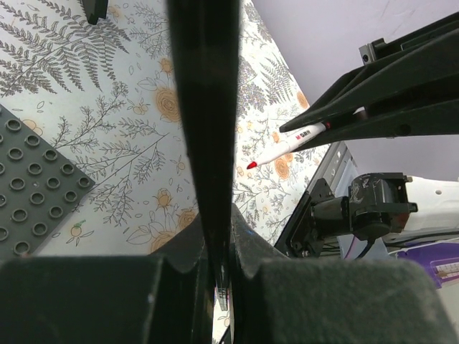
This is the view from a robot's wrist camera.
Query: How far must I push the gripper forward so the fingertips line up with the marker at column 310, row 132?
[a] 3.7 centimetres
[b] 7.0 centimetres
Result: [b]
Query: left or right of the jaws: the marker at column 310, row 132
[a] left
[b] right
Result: [b]
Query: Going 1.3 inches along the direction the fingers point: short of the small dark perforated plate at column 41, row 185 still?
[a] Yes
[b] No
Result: [a]
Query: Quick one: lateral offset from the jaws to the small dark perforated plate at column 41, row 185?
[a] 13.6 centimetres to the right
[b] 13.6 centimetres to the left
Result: [b]
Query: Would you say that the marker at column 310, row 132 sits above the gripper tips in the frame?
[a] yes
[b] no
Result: [a]
